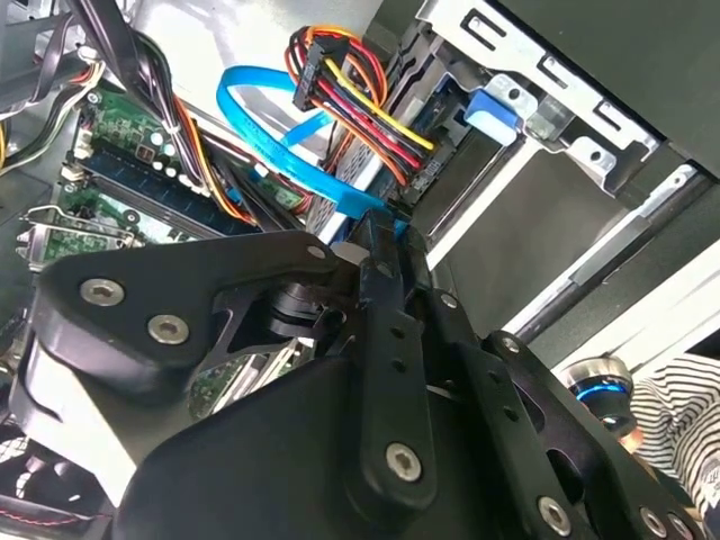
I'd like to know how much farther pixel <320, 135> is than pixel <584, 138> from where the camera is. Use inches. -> About 6.2 inches.
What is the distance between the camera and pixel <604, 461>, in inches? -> About 3.5 inches.
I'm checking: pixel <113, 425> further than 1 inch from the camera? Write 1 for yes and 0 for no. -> 1
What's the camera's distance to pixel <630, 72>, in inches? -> About 4.5 inches.
